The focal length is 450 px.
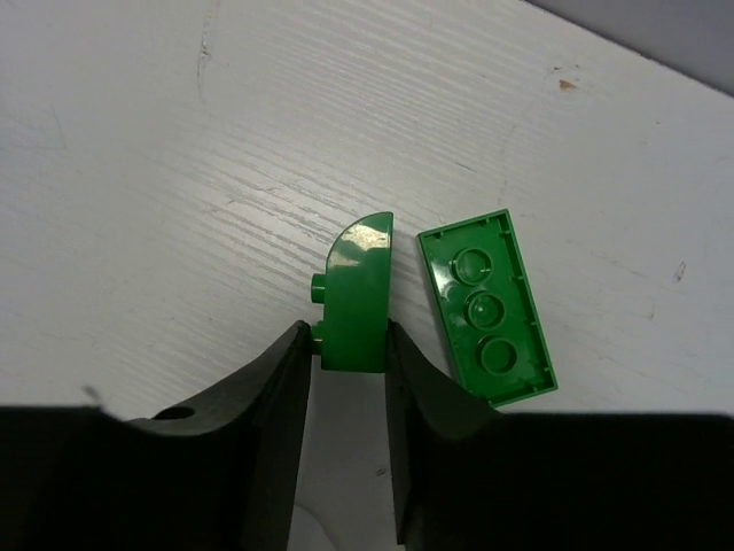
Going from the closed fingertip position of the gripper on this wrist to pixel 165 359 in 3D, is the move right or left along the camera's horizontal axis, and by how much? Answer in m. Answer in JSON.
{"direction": "left", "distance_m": 0.067}

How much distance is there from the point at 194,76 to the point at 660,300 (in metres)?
0.19

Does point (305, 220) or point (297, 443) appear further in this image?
point (305, 220)

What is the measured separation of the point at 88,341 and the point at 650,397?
207 mm

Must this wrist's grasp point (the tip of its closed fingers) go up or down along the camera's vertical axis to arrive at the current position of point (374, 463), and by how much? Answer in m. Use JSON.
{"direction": "down", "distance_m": 0.049}

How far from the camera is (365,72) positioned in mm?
164

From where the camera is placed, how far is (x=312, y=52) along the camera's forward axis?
164 millimetres

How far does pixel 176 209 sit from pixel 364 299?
0.08m

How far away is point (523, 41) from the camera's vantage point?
0.537ft

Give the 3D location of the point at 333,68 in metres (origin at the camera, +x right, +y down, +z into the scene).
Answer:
(-0.013, -0.078, 0.164)

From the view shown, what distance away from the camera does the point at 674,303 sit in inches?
6.44

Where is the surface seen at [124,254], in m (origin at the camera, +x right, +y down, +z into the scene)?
(-0.089, -0.010, 0.163)

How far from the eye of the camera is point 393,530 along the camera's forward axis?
16.3 cm

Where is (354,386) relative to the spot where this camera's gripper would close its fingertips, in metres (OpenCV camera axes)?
(0.002, 0.021, 0.014)

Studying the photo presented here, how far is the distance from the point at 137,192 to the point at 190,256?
0.102 ft

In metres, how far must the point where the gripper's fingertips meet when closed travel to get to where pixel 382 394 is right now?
0.03

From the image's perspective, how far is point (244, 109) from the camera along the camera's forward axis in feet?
0.54

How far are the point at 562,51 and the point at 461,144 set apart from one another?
0.167ft

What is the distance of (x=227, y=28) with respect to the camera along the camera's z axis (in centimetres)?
16.3

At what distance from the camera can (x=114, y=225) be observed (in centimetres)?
16.3

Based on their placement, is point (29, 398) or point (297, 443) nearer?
point (297, 443)

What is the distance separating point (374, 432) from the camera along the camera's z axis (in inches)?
6.43

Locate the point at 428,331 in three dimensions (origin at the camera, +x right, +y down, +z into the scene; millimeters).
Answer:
(22, 18, 163)

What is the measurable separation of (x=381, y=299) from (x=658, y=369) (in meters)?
0.11

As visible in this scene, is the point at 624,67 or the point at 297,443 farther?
the point at 624,67
